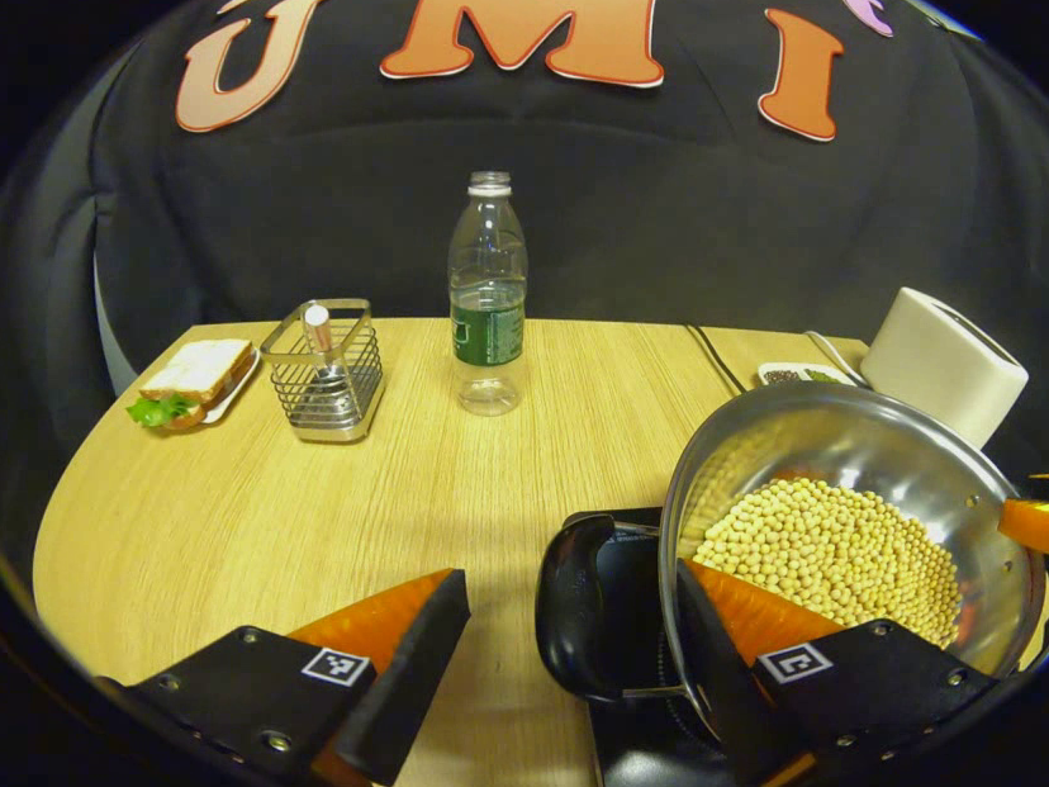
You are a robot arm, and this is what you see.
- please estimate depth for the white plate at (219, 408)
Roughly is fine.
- Approximately 312 mm.
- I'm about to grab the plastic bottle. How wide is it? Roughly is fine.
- Approximately 60 mm.
